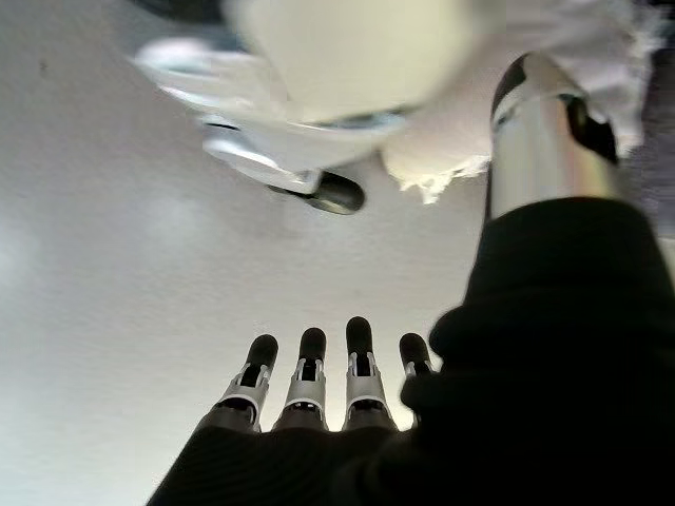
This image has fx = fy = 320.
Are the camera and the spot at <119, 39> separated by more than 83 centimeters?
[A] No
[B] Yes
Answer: A
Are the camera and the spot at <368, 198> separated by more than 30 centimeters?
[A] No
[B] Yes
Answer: B
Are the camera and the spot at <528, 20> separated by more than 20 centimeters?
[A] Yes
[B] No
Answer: A
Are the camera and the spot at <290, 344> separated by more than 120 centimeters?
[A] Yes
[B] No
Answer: B
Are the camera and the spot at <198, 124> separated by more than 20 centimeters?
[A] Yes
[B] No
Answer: A
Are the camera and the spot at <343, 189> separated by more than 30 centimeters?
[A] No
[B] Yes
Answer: B
